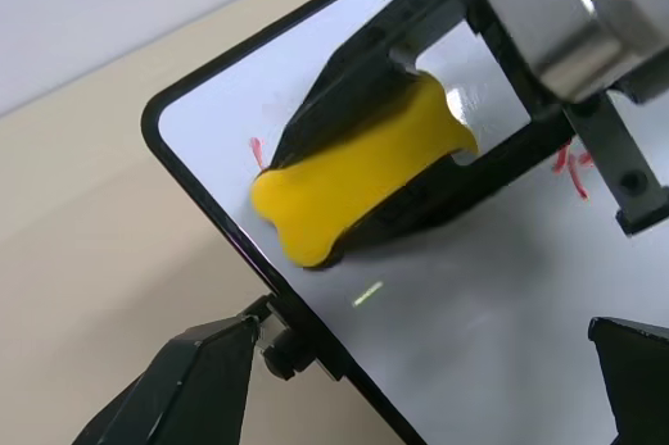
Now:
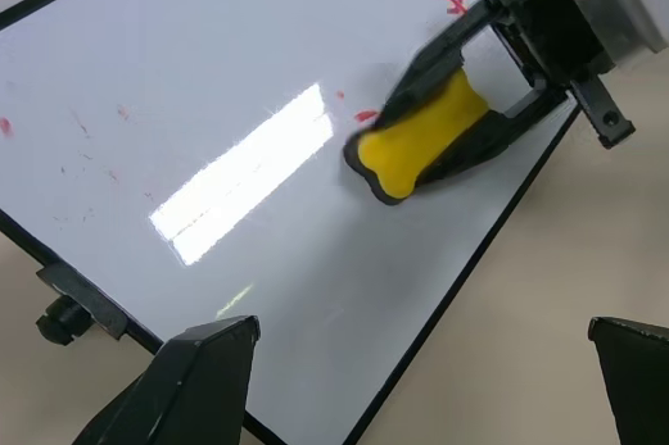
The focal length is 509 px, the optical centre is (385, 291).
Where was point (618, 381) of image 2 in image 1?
on the gripper
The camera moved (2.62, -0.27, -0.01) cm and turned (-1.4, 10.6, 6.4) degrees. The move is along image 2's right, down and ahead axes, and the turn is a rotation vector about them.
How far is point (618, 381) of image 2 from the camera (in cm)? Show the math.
Same point in image 1: it moves with the camera, so can't triangulate
Estimated depth ≈ 9.4 cm
